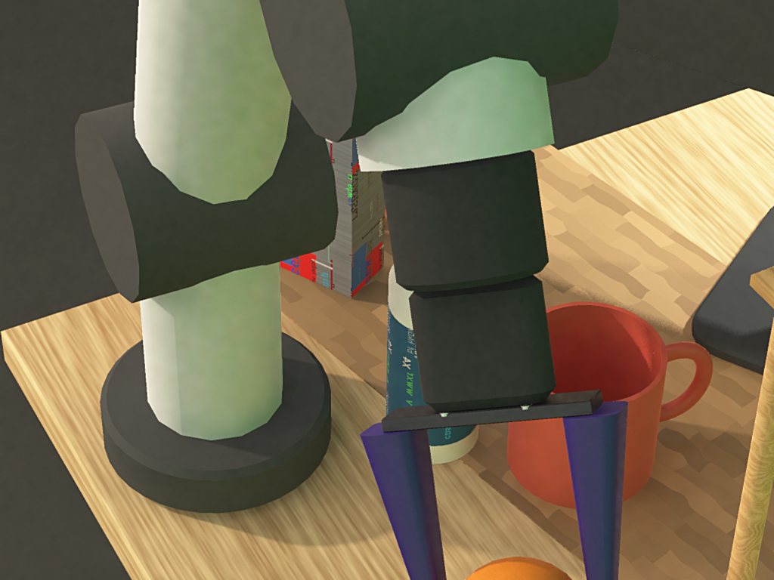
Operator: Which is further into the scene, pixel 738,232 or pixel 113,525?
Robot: Pixel 738,232.
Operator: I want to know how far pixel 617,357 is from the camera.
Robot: 1.28 metres.
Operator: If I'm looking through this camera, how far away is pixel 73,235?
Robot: 2.55 metres.
